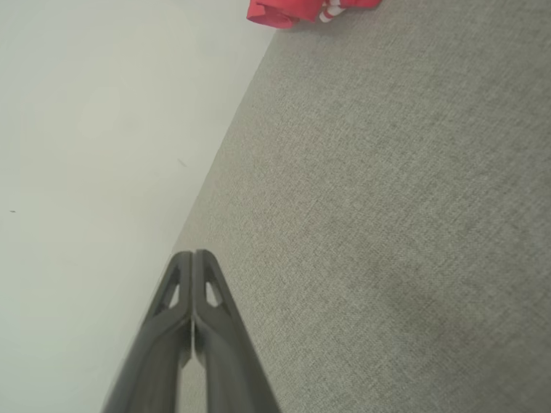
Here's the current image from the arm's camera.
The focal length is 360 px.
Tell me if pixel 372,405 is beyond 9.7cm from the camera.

Yes

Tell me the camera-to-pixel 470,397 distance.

About 12.8cm from the camera.

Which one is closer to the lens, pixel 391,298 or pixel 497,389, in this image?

The nearer one is pixel 497,389.

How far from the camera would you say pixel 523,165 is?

About 14.7cm from the camera.

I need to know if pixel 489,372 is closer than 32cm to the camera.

Yes

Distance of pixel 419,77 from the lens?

20.6cm.

